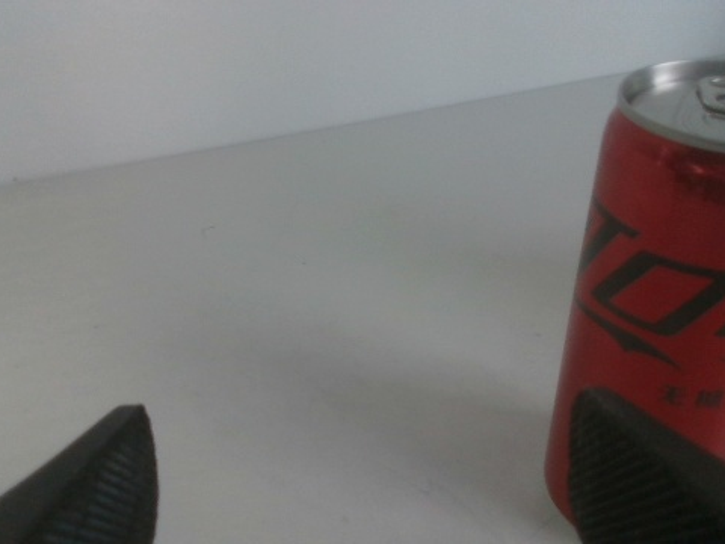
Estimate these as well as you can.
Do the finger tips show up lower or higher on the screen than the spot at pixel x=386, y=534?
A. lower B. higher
B. higher
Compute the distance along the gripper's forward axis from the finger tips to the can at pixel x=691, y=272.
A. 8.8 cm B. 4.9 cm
B. 4.9 cm
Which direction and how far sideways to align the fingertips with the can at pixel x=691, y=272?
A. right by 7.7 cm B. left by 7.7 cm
A. right by 7.7 cm
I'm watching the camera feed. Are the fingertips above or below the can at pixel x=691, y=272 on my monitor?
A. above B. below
B. below
